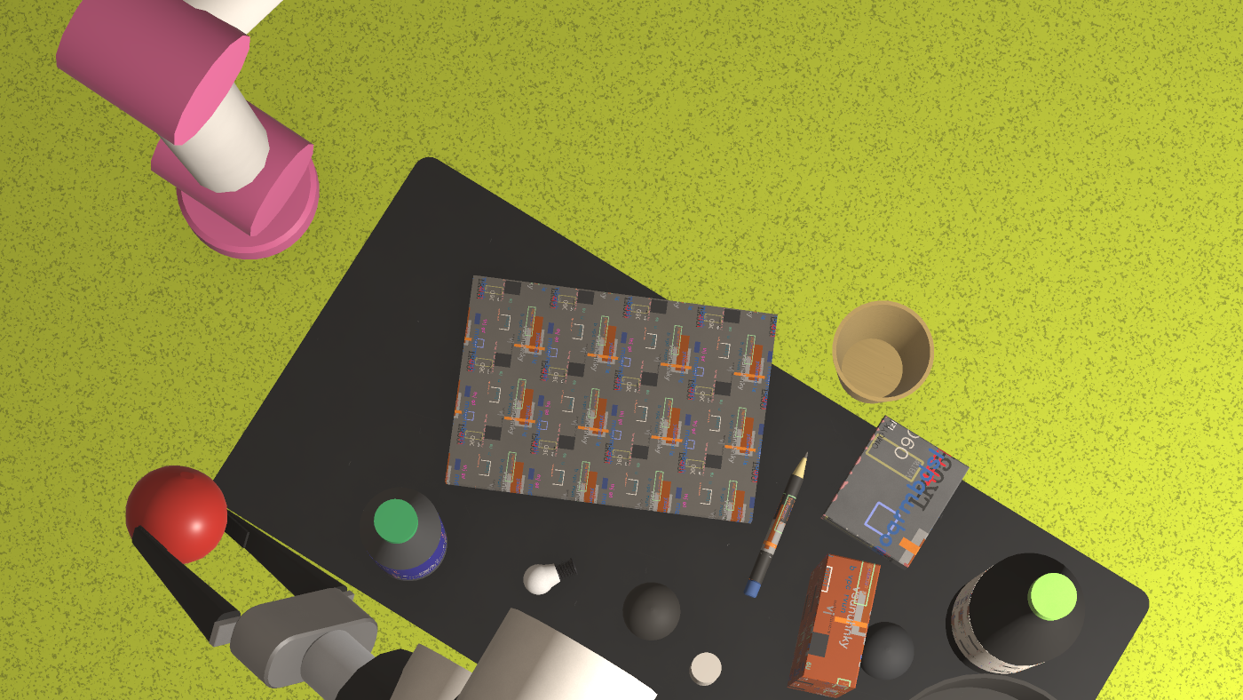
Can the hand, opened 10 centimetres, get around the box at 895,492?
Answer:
yes
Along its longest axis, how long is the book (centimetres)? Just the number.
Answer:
23
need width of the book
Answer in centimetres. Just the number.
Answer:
16
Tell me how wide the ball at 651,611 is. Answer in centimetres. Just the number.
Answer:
4
